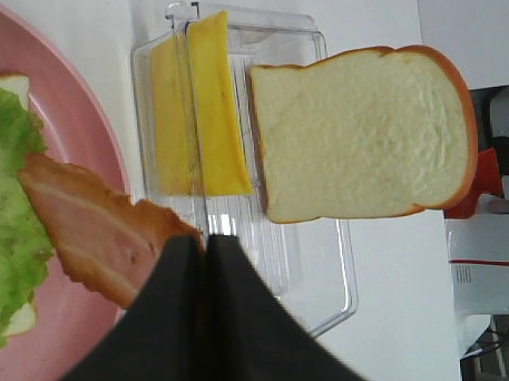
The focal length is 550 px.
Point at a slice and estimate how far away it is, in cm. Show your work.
Location: (370, 137)
Edges: (260, 147), (475, 120)
Apparent size = sqrt((475 - 260)**2 + (147 - 120)**2) = 217 px
Physical size ~ 13.1 cm
Distance = focal length * physical size / apparent size = 550 * 13.1 / 217 = 33.2 cm
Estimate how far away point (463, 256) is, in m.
1.865
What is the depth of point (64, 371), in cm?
25.0
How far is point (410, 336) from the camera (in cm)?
53.2
